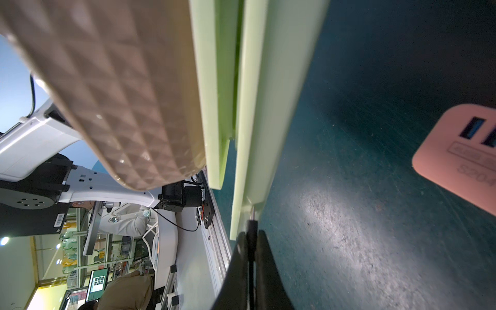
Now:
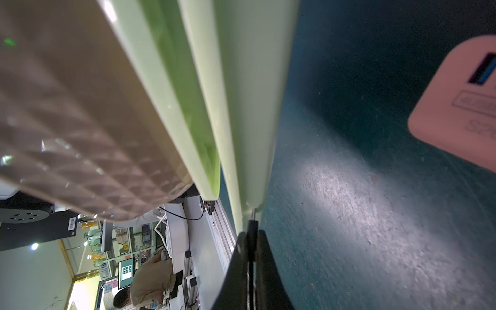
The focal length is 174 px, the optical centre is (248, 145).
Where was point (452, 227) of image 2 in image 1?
[447, 255]
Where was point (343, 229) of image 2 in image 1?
[348, 250]
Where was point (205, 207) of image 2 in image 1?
[202, 220]
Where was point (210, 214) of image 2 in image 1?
[206, 227]
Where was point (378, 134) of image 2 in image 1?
[384, 168]
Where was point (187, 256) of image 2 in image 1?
[172, 272]
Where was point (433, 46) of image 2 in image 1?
[432, 103]
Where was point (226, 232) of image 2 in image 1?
[222, 247]
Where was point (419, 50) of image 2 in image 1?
[421, 104]
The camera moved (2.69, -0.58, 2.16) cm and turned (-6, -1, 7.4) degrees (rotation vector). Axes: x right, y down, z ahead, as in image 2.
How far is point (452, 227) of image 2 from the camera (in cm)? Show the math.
Match in image 1: (447, 255)
Lens distortion: small, but non-square pixels can throw off triangulation
Depth ≈ 10.7 cm
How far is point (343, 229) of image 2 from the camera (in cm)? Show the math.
Match in image 1: (348, 250)
Lens distortion: small, but non-square pixels can throw off triangulation
Depth ≈ 16.7 cm
